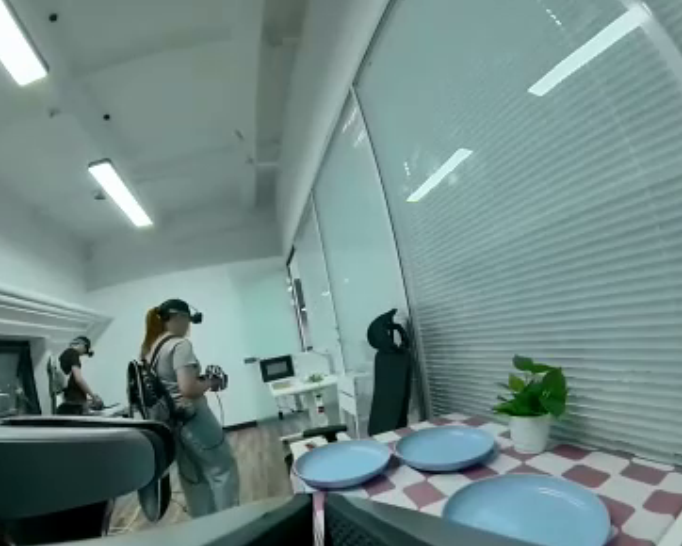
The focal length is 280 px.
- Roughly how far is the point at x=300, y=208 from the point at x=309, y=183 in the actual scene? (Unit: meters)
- about 0.45 metres
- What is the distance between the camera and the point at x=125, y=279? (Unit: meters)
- about 3.69 metres
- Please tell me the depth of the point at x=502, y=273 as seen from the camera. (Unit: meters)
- about 0.78 metres
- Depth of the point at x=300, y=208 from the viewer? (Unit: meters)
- about 2.88 metres
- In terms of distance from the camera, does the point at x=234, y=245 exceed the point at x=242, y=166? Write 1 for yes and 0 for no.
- 1
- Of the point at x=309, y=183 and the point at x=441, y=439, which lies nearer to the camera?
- the point at x=441, y=439
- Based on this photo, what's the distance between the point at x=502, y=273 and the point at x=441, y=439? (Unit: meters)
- about 0.50 metres
